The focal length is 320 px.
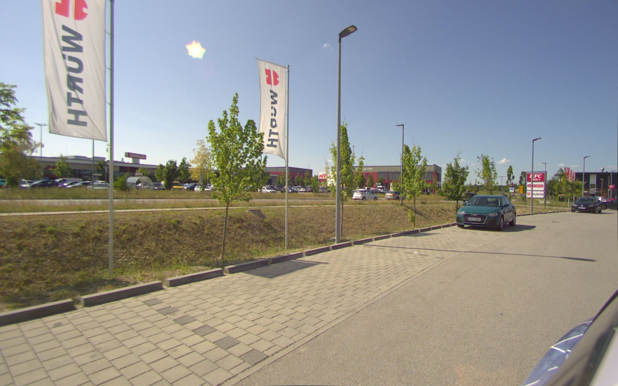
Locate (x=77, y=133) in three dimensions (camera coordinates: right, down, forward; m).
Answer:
(-6.18, -1.48, 8.69)

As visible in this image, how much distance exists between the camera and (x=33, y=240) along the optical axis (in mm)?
9035

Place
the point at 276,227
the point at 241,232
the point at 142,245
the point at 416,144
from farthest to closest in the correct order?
the point at 416,144 > the point at 276,227 > the point at 241,232 > the point at 142,245

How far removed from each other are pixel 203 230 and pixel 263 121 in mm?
4952

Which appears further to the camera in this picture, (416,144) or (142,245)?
(416,144)

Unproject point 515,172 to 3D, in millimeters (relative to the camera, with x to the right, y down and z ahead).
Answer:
(37654, -2840, 57001)

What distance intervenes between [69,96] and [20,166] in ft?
93.7

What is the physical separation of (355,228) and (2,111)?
55.0 feet

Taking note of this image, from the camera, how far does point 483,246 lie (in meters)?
8.93

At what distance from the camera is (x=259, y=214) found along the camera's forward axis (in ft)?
51.6

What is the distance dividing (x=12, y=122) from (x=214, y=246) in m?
7.26

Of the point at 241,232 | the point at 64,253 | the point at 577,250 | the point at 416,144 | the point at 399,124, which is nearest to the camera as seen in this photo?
the point at 577,250

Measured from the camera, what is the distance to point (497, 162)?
99.3 feet

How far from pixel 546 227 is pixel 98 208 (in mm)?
20124

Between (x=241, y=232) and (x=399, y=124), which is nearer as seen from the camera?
(x=241, y=232)

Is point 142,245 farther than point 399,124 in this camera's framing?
No

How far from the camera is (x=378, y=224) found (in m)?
21.9

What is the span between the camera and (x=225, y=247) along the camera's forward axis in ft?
41.8

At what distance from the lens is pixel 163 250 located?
11.2 m

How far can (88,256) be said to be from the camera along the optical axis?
31.4 feet

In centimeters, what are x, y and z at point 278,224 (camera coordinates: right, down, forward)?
(-131, 166, 1590)

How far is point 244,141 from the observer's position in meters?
11.0

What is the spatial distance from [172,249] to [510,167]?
61.9 metres
